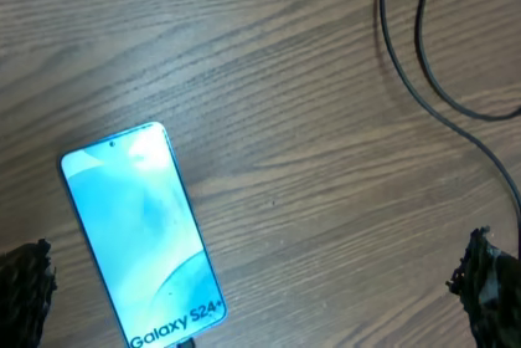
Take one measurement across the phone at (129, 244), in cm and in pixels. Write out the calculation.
True size ≈ 7.3 cm
Endpoints: (93, 257), (195, 221)
Size in pixels = √((195 − 93)² + (257 − 221)²) = 108 px
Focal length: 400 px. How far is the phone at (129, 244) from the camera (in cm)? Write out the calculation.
Distance = focal length × true size ÷ size in pixels = 400 × 7.3 ÷ 108 = 27.0 cm
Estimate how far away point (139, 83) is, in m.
0.293
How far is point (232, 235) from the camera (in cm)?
31.4
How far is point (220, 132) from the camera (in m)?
0.312
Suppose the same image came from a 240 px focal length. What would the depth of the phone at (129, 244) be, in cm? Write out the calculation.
Distance = focal length × true size ÷ size in pixels = 240 × 7.3 ÷ 108 = 16.2 cm
